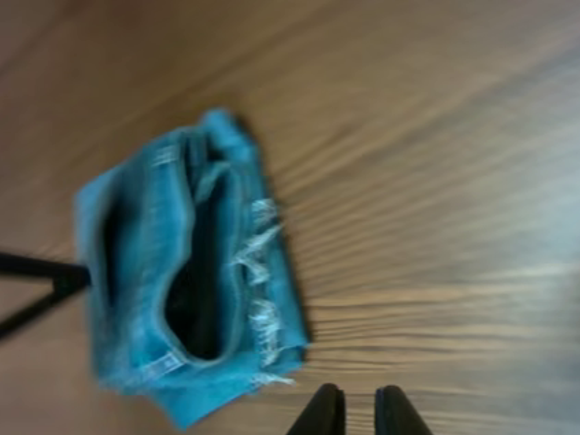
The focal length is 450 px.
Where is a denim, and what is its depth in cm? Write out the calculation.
Position in the image: (137, 201)
Edge pixels: (148, 145), (215, 410)
Size in pixels = sqrt((215 - 148)^2 + (410 - 145)^2) = 273 px
Actual size ≈ 23.6 cm
Depth = focal length * actual size / size in pixels = 450 * 23.6 / 273 = 38.9 cm
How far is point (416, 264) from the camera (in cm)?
29.9
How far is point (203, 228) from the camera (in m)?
0.366
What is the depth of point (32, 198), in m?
0.585
